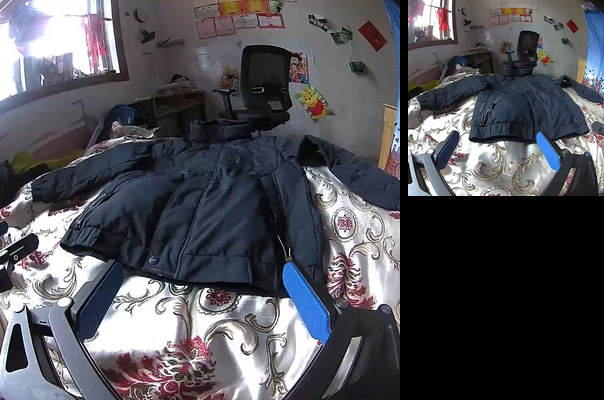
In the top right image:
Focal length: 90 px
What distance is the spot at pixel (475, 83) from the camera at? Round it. Close to 20 inches.
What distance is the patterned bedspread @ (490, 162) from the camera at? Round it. Close to 6 inches.
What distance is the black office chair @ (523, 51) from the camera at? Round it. Close to 46 inches.
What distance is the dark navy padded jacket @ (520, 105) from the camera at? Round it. Close to 11 inches.
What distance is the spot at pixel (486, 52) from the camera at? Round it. Close to 54 inches.
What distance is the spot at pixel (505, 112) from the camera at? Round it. Close to 10 inches.
